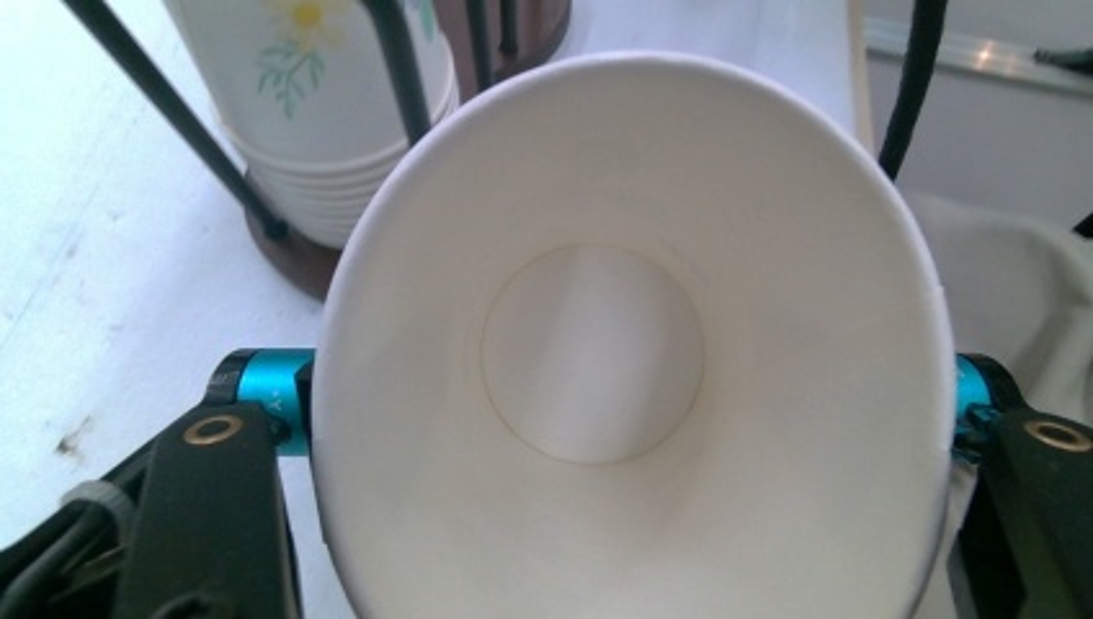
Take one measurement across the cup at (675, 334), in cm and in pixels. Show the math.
Actual size ≈ 8.0 cm
Edge pixels: (322, 337), (946, 332)
Size in pixels = √((946 - 322)² + (337 - 332)²) = 624 px
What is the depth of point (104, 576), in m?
0.06
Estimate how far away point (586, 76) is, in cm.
7.4
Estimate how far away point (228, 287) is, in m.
0.20
